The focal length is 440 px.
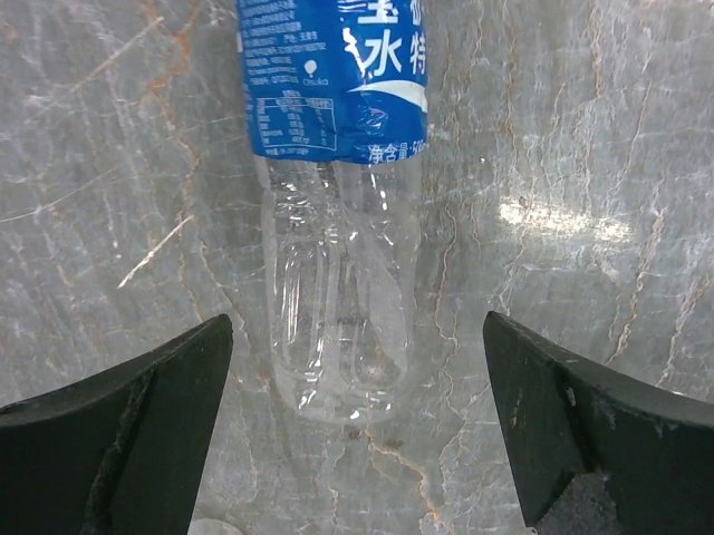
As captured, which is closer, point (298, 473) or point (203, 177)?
point (203, 177)

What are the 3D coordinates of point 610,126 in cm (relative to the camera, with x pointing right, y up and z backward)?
(10.3, 5.9, -18.0)

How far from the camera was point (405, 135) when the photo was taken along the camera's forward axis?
142mm

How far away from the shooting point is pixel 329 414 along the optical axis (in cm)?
26.3

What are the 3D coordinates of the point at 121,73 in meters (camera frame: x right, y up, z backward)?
(-0.112, 0.090, -0.199)

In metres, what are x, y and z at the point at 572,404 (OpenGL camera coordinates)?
(0.042, -0.027, -0.087)

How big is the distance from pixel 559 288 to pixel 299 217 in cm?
13.1

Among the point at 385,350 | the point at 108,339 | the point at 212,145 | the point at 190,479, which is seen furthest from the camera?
the point at 108,339

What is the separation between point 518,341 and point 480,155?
0.341ft

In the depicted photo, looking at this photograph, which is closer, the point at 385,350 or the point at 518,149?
the point at 518,149

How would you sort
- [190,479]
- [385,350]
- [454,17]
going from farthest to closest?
[385,350]
[454,17]
[190,479]

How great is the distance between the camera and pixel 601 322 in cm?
21.5

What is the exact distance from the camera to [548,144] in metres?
0.186

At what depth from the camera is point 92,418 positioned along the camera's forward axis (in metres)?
0.073

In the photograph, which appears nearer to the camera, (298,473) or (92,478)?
(92,478)

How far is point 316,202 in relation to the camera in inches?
8.29

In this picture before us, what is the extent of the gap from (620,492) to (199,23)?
0.215 metres

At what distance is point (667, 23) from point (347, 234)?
0.153m

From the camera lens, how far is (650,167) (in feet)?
0.603

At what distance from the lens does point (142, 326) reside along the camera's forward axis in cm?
25.6

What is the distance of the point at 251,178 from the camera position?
0.210 metres

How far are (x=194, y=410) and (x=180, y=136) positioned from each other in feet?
0.470

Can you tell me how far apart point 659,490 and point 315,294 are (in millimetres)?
182
